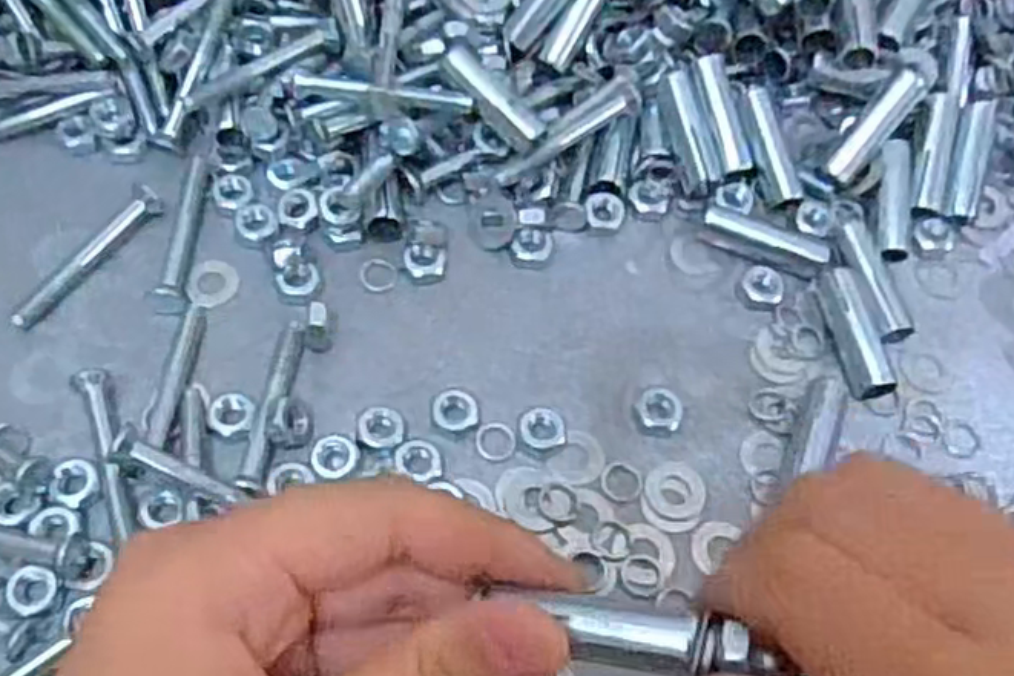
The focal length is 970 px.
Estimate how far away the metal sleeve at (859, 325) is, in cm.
28.7
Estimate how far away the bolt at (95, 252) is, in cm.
29.1
